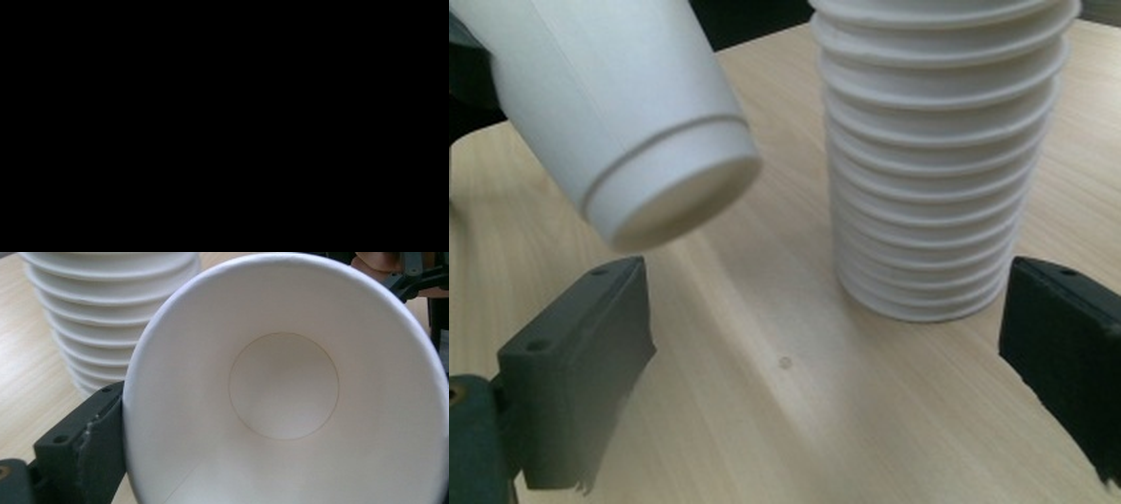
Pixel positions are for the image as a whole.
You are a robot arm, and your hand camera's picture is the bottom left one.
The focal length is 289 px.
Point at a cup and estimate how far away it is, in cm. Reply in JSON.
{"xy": [285, 374], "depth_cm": 10.1}
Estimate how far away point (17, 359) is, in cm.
28.4
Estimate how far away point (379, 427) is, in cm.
8.1
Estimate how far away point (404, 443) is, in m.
0.073
